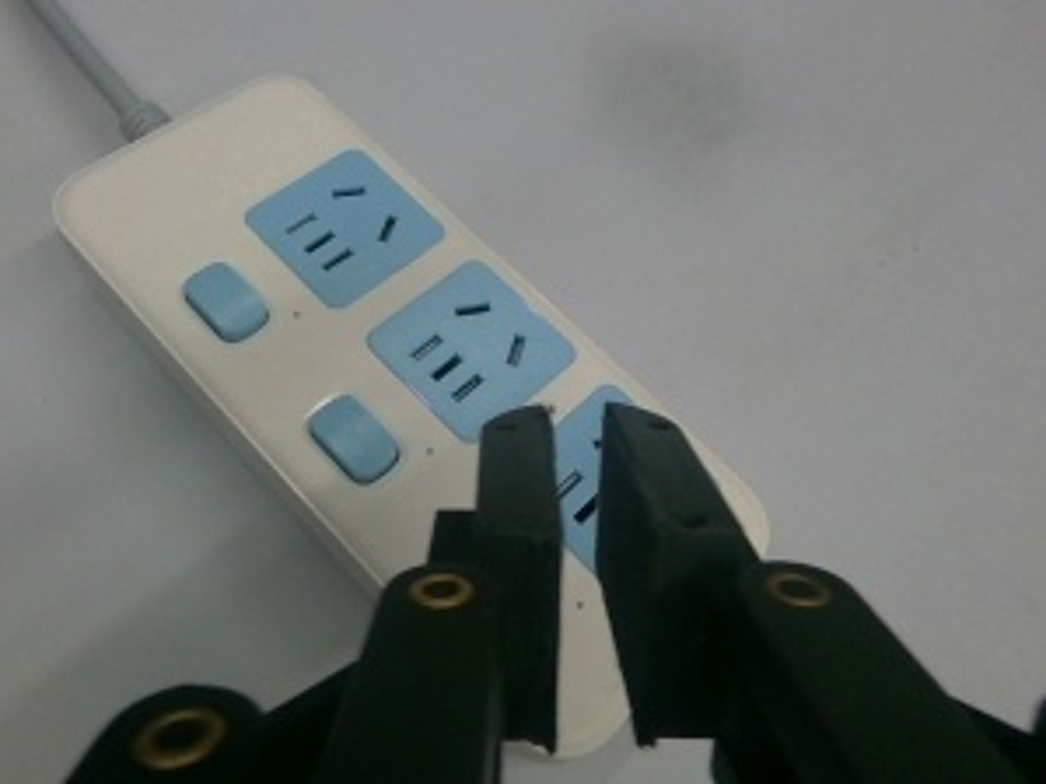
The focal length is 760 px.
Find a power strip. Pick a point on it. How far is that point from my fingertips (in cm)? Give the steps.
Where the fingertips would meet: pixel (568, 470), depth ≈ 11.4 cm
Power strip: pixel (351, 330), depth ≈ 16.1 cm
Ahead = object depth - fingertip depth = 16.1 - 11.4 = 4.7 cm
Right of the fingertips ≈ -4.2 cm
Down from the fingertips ≈ -2.7 cm
Distance = √(ahead² + right² + down²) = √(4.7² + (-4.2)² + (-2.7)²) = 6.9 cm
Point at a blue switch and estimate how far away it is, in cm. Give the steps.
Location: (348, 428)
Opposite edges: (321, 406), (386, 470)
Size in pixels = √((386 - 321)² + (470 - 406)²) = 91 px
Physical size ≈ 1.9 cm
Depth = focal length × physical size / size in pixels = 760 × 1.9 / 91 = 15.9 cm
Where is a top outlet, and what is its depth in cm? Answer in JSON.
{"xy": [341, 222], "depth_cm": 17.2}
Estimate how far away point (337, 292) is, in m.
0.17
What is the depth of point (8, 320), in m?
0.18
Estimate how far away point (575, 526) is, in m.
0.15
